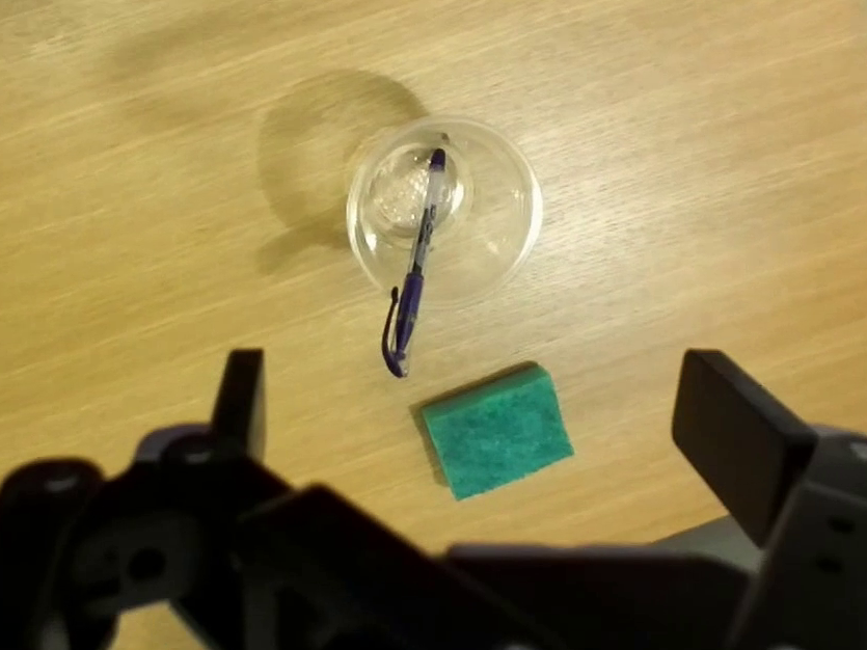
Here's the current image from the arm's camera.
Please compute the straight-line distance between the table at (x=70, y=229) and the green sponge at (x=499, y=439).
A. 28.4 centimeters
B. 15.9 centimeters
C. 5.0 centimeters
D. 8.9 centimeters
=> A
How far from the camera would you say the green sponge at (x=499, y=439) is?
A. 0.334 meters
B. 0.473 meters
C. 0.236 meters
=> B
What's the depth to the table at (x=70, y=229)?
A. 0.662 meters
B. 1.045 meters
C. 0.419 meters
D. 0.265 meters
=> C
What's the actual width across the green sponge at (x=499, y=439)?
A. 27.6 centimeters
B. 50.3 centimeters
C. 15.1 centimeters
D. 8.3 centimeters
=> D
